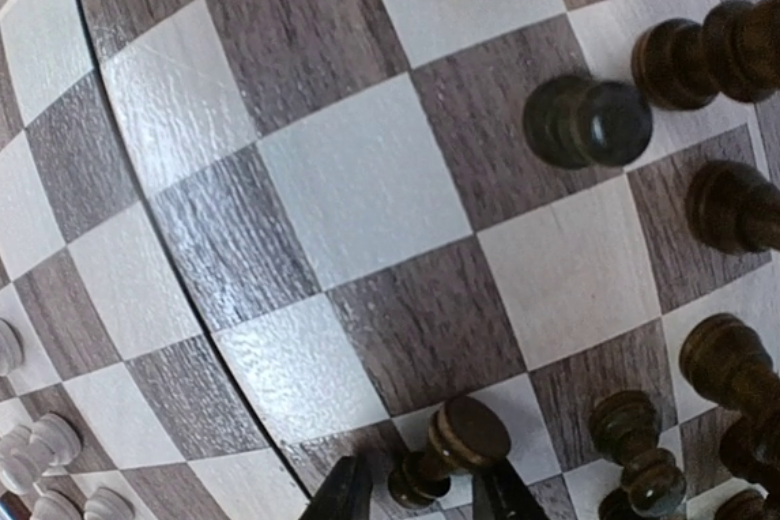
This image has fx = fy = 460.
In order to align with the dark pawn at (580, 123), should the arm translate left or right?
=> right
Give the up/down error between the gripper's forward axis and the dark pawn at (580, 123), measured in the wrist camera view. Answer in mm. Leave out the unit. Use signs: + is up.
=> +78
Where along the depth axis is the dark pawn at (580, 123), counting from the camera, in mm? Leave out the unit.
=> 53
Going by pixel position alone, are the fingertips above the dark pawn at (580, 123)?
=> no
